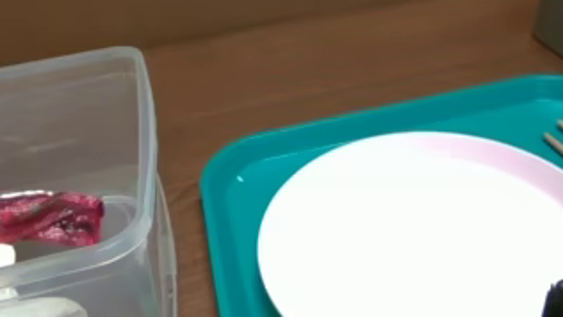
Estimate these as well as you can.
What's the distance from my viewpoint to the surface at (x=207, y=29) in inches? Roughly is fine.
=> 24 inches.
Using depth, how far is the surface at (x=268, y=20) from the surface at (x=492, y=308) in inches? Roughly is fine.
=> 16 inches.
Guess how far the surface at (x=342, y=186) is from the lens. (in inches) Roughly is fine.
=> 14 inches.
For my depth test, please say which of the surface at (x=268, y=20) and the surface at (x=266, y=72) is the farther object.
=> The surface at (x=268, y=20).
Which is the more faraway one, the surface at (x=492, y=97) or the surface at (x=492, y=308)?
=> The surface at (x=492, y=97).
